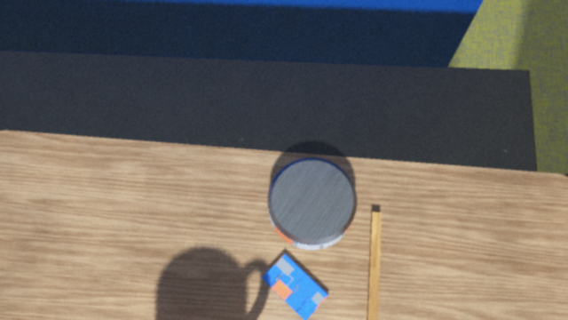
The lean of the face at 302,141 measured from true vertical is 90°.
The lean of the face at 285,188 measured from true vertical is 90°.
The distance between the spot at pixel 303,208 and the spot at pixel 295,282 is 2.8 inches.
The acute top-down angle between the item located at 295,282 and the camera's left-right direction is 44°.
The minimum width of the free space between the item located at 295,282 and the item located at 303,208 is 0.4 inches.
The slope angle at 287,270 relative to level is 0°.
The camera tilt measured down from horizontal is 72°.
